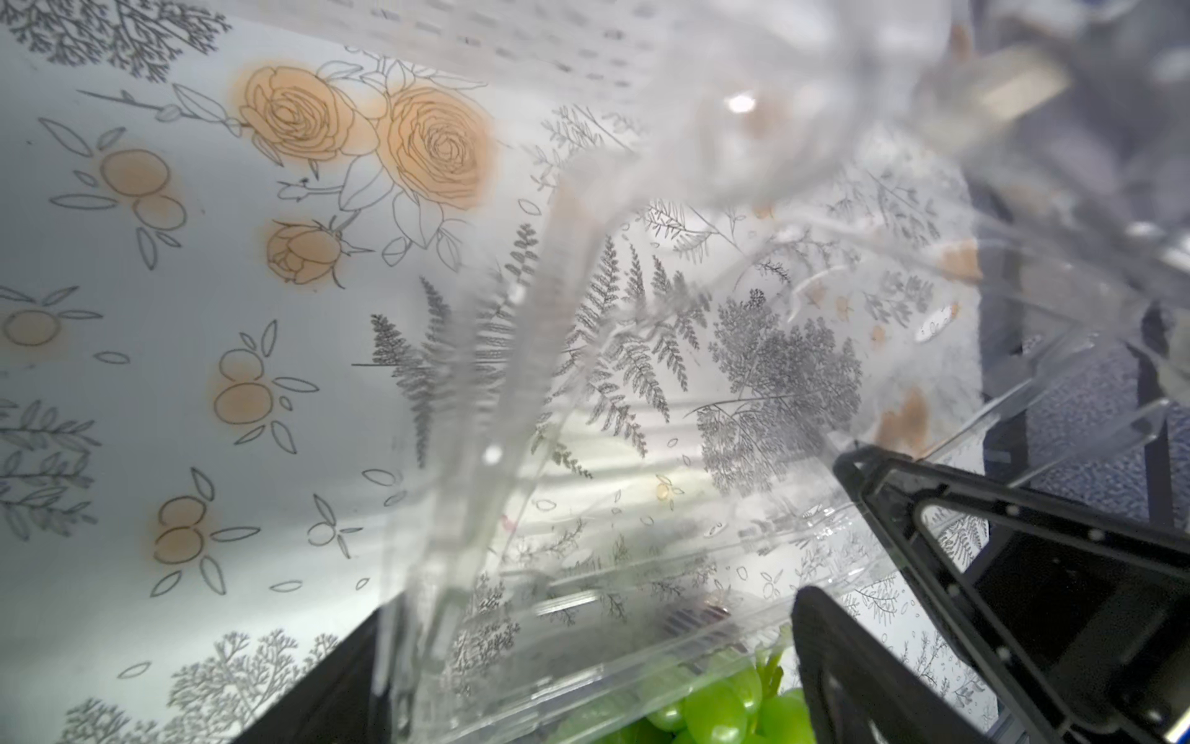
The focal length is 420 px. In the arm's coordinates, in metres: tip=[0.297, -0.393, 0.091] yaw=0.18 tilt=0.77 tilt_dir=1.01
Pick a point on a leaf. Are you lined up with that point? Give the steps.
Leaf: pixel (204, 106)
Going straight down, the gripper lands at: (496, 528)
Gap right in the image ≈ -0.085 m
Gap up in the image ≈ 0.120 m
Image right, in the arm's axes = (cos(yaw), sin(yaw)) = (cos(0.18), sin(0.18)) = (0.984, 0.179)
Image up, in the arm's axes = (-sin(yaw), cos(yaw)) = (-0.179, 0.984)
Move = gap right × image right + gap up × image up = -0.085 × (0.984, 0.179) + 0.120 × (-0.179, 0.984) = (-0.105, 0.103) m
New position = tip + move = (0.297, -0.393) + (-0.105, 0.103) = (0.192, -0.290) m
Distance to move = √((-0.105)² + 0.103²) = 0.147 m
Lined up (within 0.02 m)? 0.147 ≥ 0.02, so no
